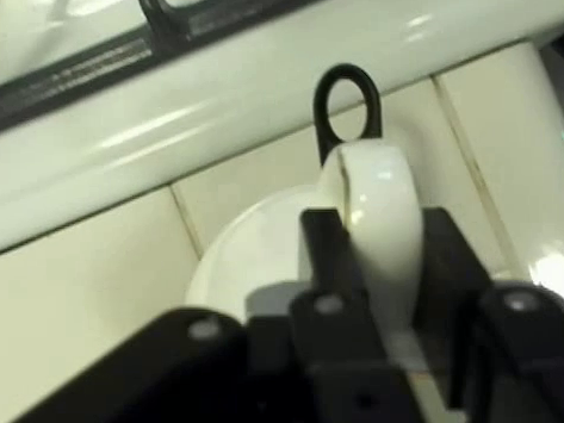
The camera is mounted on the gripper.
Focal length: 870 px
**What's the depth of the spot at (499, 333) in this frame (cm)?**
It's about 12.3 cm away.

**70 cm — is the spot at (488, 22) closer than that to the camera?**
yep

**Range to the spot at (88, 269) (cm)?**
36.0 cm, roughly.

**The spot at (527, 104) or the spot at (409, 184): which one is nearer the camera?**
The spot at (409, 184), it seems.

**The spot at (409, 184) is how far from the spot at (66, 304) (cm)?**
I get 23.2 cm.

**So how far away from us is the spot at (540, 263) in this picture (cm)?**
It's 34.5 cm away.

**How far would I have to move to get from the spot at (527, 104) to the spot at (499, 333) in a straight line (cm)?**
About 23.8 cm apart.

